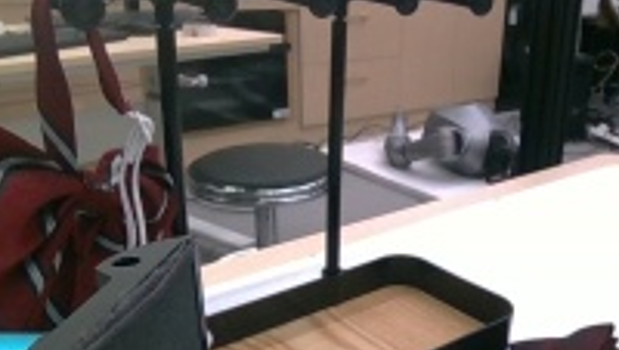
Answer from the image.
[request] Estimate the true distance between the red striped bow located at column 32, row 202 and the spot at column 125, row 17. A rough figure will do. Write numbers in words.
[reply] One hundred seventy-one centimetres
[request] What's the camera's distance to the red striped bow located at column 32, row 202? A rough figure will do. Write numbers in words.
[reply] Twenty-four centimetres
[request] At what distance from the camera does the spot at column 125, row 17 appear? A rough figure will do. Write numbers in words.
[reply] One hundred eighty-six centimetres
[request] What distance is the spot at column 564, row 209 from the camera at? A rough figure will do. Write numbers in words.
[reply] Fifty-seven centimetres
